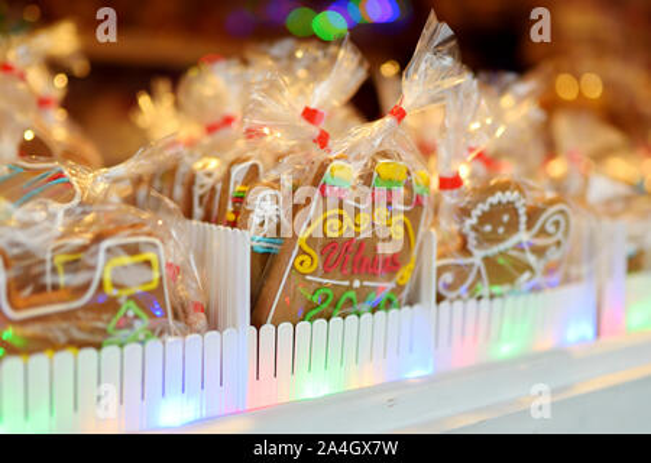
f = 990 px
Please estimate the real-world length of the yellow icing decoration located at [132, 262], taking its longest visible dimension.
3.4 cm
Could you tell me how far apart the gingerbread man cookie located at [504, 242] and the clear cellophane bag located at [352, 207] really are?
14.2 cm
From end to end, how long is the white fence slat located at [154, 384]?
5.1 cm
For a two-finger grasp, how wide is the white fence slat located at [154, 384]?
1.0 cm
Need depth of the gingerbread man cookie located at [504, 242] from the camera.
73.5 cm
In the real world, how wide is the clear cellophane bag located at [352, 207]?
10.4 cm
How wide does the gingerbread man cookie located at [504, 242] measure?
11.2 cm
